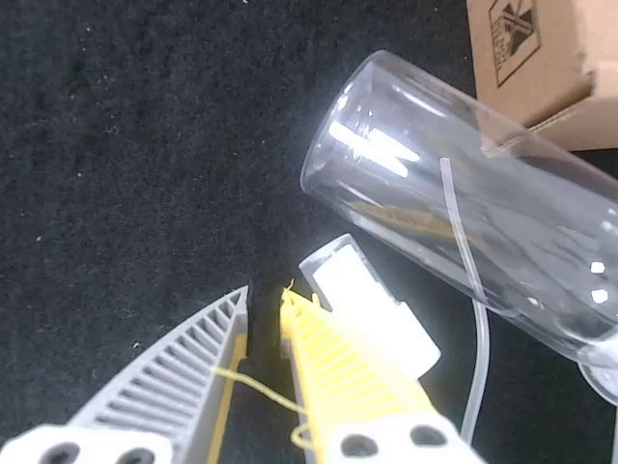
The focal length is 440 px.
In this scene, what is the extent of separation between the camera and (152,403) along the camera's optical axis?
0.279 feet

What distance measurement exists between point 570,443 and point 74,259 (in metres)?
0.166

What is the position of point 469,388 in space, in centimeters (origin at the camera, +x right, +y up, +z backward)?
(5.3, -5.0, -13.7)

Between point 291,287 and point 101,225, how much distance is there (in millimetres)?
65

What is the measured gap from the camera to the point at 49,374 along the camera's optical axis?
0.457ft

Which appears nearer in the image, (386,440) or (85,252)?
(386,440)

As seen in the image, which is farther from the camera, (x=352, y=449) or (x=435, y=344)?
(x=435, y=344)

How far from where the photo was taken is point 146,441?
71mm

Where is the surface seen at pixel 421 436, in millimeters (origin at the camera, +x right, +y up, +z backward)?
(22, -37, -77)

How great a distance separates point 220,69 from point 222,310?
0.268 ft

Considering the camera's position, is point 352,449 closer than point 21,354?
Yes

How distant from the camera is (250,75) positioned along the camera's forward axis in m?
0.147

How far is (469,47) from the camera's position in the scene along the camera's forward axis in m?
0.149

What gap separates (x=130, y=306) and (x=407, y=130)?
100mm

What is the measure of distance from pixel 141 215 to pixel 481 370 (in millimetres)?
118

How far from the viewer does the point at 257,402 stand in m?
0.138

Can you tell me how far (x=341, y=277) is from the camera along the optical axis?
0.139m

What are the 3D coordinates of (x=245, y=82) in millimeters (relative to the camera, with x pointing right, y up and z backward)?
(-17, 48, -147)

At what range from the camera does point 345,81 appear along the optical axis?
14.7cm

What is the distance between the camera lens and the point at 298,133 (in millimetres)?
145
